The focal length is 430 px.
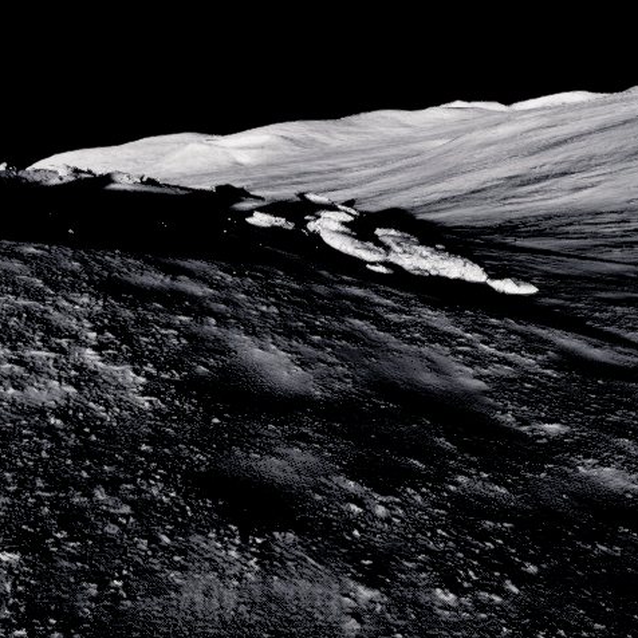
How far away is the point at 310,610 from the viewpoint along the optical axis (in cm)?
185

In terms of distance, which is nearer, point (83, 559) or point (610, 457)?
point (83, 559)

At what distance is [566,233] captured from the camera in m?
17.9

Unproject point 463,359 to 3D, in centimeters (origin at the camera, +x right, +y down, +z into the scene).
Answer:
(168, 48, 490)

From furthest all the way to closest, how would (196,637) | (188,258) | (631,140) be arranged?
(631,140), (188,258), (196,637)

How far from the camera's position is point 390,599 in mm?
1945

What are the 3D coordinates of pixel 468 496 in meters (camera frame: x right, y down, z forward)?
(0.97, 1.15, 2.72)

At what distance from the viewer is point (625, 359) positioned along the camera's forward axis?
5469 mm

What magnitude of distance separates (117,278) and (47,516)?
11.6 ft

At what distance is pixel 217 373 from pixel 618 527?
3108mm

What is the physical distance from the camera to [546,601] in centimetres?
204

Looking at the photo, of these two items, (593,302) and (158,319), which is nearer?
(158,319)

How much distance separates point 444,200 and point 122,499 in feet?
130

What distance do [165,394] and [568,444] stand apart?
3.30m

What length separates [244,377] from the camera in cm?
375

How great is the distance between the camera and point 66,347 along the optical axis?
365cm

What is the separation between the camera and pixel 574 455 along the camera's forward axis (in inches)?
132

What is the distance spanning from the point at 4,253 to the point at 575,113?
82432 millimetres

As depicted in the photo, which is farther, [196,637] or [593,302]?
[593,302]

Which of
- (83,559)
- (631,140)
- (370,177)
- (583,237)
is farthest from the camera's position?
(370,177)

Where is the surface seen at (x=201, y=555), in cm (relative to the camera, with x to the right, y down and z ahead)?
(-55, 113, 204)

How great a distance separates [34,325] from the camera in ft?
12.7

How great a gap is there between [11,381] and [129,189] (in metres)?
26.0
